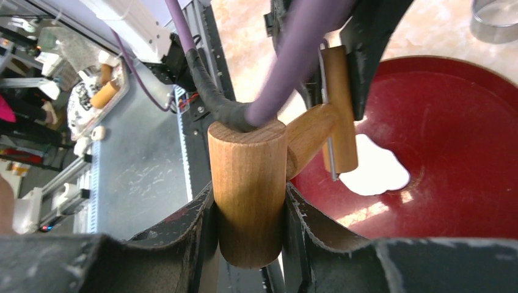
Who's closer to the camera, the wooden roller at (247,154) or the round glossy red plate?
the wooden roller
how wide is the wooden roller at (247,154), more than 4 cm?
nope
